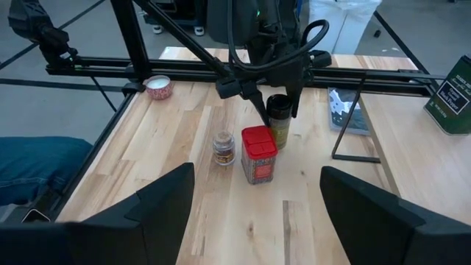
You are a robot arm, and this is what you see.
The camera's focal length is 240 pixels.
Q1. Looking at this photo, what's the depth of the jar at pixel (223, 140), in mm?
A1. 416 millimetres.

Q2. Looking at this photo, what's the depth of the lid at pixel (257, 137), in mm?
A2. 389 millimetres.

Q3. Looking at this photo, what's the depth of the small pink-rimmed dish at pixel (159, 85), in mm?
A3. 576 millimetres.

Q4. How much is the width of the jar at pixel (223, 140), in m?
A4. 0.037 metres.

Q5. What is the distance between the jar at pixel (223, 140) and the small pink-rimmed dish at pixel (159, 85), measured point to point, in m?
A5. 0.263 metres.

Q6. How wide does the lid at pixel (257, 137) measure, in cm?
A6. 4.7 centimetres.

